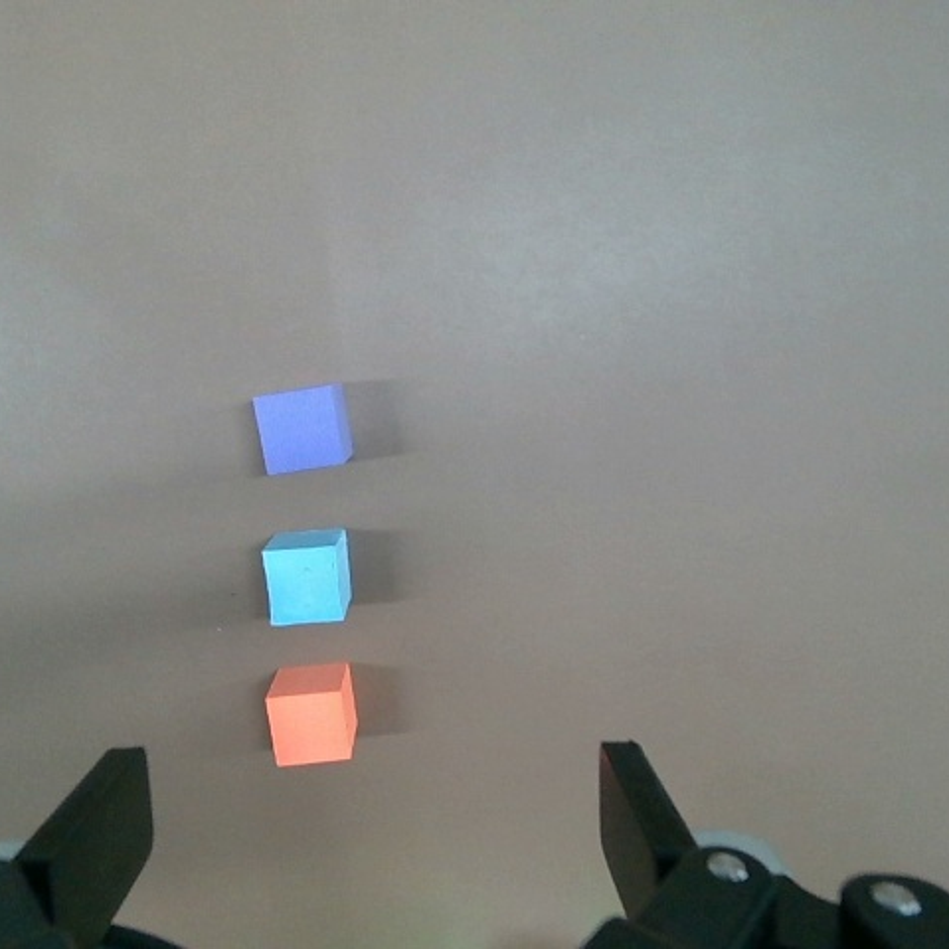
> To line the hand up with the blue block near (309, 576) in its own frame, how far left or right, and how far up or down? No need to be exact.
Left by 7 cm, down by 6 cm
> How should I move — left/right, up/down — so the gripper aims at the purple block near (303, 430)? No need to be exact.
Left by 8 cm, up by 5 cm
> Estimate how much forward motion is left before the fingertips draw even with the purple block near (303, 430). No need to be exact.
42 cm
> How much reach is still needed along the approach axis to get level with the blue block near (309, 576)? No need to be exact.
42 cm
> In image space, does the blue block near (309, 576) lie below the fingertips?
No
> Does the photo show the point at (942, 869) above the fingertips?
No
